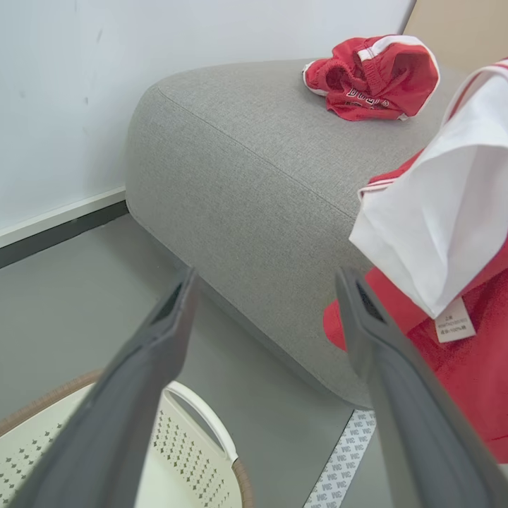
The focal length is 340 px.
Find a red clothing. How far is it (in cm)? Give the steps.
Pixel: (377, 78)
Endpoints: (304, 79), (439, 76)
Size in pixels = sqrt((439 - 304)^2 + (79 - 76)^2) = 135 px
True size: about 17.7 cm
Distance from the camera = focal length * true size / size in pixels = 340 * 17.7 / 135 = 44.6 cm
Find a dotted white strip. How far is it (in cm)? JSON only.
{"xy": [330, 489], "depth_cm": 47.2}
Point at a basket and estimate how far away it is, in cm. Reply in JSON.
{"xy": [192, 475], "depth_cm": 40.9}
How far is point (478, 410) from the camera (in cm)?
24.4
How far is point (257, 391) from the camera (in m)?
0.548
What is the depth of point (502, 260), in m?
0.195
